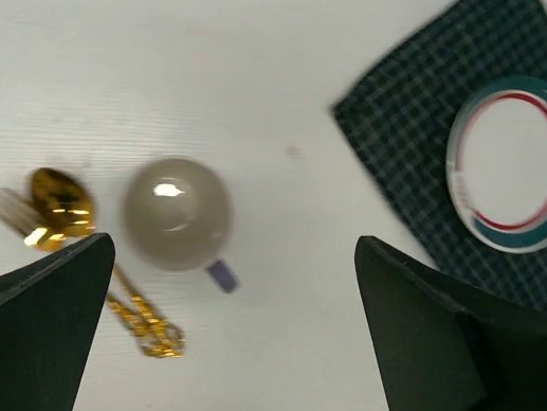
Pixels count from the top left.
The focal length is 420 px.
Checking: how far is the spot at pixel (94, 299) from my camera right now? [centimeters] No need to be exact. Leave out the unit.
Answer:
13
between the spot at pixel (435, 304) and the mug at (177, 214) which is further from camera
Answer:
mug at (177, 214)
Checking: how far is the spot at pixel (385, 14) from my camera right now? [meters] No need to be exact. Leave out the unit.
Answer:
0.44
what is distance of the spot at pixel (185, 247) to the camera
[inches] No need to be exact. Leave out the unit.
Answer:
12
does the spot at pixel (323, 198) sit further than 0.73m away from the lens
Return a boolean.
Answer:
False
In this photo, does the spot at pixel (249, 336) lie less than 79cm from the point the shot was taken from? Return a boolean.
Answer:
True
